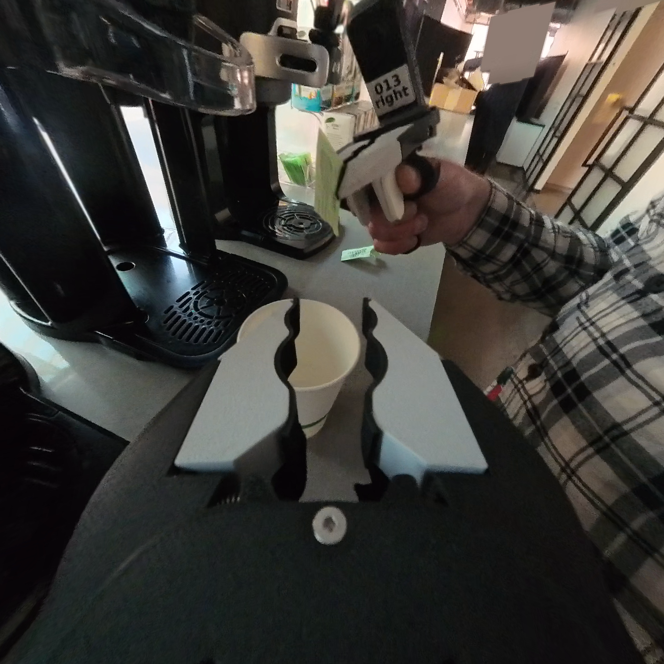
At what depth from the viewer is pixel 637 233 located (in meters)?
0.278

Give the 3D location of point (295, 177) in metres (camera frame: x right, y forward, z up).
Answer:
(-0.091, 0.693, 0.384)

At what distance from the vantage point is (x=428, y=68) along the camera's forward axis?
2.323 metres

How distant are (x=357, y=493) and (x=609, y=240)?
0.407 metres

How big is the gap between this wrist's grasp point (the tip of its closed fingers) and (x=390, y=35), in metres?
0.242

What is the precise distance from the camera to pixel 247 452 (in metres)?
0.065

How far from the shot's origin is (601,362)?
187 mm

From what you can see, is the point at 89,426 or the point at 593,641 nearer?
the point at 593,641

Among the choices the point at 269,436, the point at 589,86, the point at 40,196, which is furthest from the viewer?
the point at 589,86

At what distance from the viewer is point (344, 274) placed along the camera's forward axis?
1.514 feet

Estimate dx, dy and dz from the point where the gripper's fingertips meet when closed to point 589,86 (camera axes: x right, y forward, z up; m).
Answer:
(3.586, 3.734, 3.407)

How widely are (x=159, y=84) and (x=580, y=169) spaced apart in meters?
6.390

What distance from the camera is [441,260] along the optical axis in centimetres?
53.5

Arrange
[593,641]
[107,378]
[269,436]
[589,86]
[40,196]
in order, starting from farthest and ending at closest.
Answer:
1. [589,86]
2. [107,378]
3. [40,196]
4. [269,436]
5. [593,641]

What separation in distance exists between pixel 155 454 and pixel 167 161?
372 mm

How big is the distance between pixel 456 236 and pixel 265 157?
42.2cm

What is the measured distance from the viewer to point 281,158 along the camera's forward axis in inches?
26.63

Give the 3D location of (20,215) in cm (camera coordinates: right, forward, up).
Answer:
(-24.0, 21.4, 8.9)

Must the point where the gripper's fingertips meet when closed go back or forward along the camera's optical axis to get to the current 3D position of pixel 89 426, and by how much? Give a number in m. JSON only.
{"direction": "forward", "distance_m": 0.079}

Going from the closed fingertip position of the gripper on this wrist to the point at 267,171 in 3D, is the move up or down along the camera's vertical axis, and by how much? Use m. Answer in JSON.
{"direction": "up", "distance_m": 0.304}

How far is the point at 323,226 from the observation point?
531 millimetres

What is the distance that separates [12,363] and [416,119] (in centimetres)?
41.2

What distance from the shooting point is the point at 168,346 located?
293mm

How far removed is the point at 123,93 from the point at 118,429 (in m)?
0.279

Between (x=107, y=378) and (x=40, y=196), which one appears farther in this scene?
(x=107, y=378)

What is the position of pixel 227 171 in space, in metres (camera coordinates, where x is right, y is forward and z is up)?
(-0.200, 0.532, 0.307)

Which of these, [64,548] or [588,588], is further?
[64,548]
